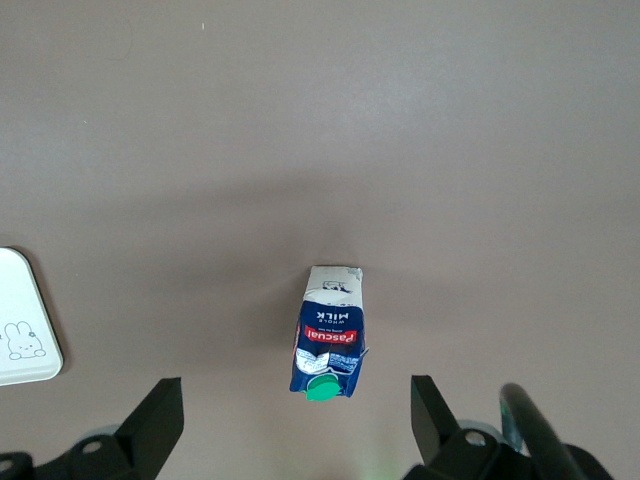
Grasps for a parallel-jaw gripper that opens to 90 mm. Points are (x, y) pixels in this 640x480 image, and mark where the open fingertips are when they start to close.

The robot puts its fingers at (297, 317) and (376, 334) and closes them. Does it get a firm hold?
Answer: No

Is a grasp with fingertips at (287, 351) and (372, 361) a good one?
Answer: Yes

